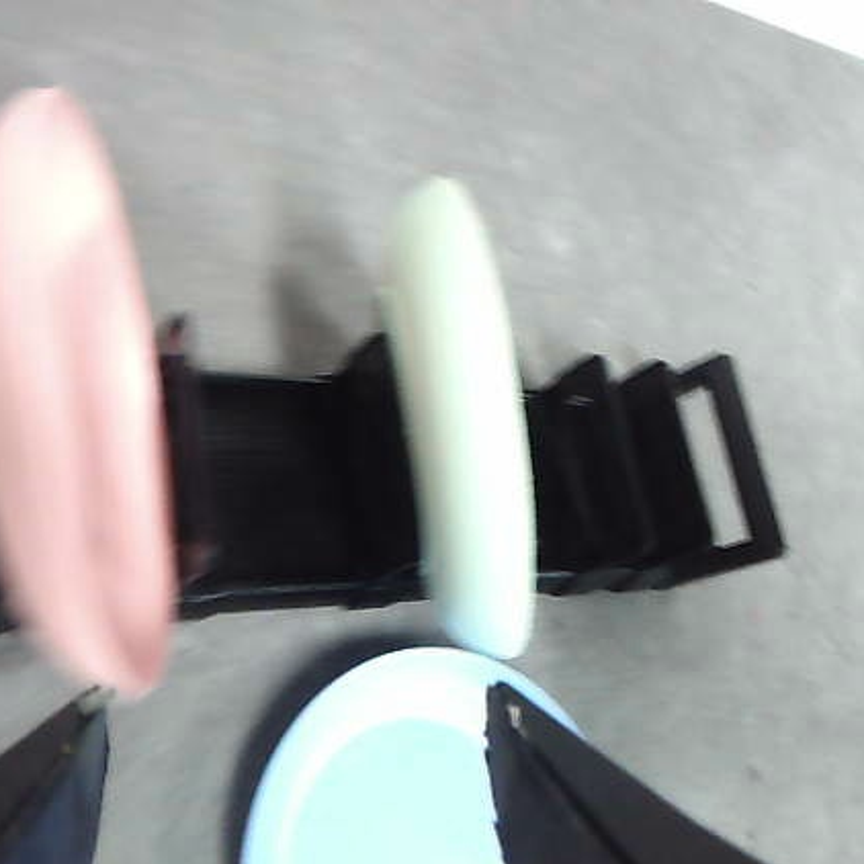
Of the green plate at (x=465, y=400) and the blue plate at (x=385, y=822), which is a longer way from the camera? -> Ranking the green plate at (x=465, y=400) and the blue plate at (x=385, y=822) by depth, the farther comes out as the blue plate.
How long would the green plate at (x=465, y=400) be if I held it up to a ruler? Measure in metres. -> At its longest, the green plate at (x=465, y=400) measures roughly 0.182 m.
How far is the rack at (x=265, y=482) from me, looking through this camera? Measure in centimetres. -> The rack at (x=265, y=482) is at a depth of 44.4 cm.
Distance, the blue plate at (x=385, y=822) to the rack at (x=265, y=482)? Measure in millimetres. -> Between the blue plate at (x=385, y=822) and the rack at (x=265, y=482), the distance is 165 mm.
